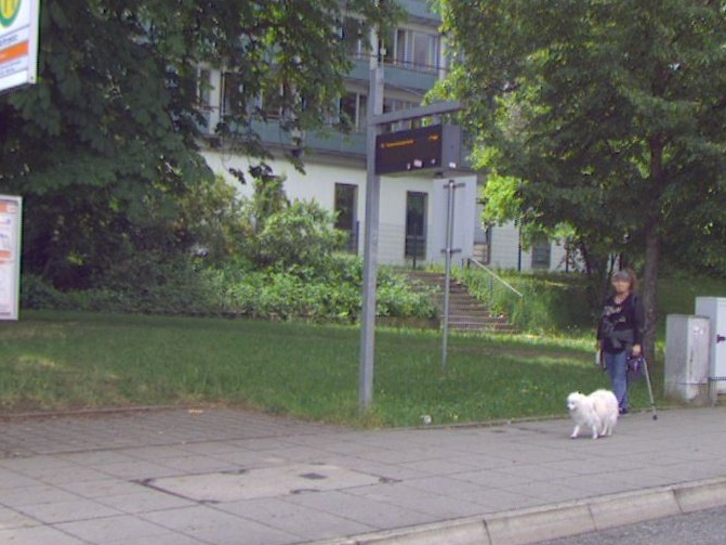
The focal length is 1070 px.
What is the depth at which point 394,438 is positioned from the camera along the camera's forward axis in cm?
910

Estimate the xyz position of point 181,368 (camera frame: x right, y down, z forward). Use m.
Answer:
(-2.06, 1.04, 11.95)

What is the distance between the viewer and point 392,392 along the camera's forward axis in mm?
11740

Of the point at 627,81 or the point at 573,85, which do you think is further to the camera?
the point at 573,85

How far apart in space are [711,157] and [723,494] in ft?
25.3

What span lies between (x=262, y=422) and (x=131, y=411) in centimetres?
136

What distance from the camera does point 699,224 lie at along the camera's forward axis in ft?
52.4

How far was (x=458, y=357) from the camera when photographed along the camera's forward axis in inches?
588

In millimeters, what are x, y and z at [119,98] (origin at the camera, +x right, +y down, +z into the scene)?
(-3268, -2231, 14173)

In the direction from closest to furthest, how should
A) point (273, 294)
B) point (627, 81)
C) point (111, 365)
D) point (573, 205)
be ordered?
point (111, 365)
point (627, 81)
point (573, 205)
point (273, 294)

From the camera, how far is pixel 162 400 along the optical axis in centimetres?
1098

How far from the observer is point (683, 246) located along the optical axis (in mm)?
16175

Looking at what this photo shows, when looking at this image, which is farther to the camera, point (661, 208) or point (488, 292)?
point (488, 292)

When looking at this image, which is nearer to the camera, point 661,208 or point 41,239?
point 661,208

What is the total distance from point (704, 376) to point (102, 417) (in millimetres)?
7777

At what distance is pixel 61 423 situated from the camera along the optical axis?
9.33m

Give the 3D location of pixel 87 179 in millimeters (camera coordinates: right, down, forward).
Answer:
(-3361, -1087, 12817)

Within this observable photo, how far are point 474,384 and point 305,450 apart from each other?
483 cm

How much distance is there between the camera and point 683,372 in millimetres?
13752

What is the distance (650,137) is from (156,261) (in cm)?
1200

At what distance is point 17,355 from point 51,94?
4.17 m

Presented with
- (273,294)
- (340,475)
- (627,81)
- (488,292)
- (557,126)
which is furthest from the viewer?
(488,292)

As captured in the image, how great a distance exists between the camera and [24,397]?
33.4ft
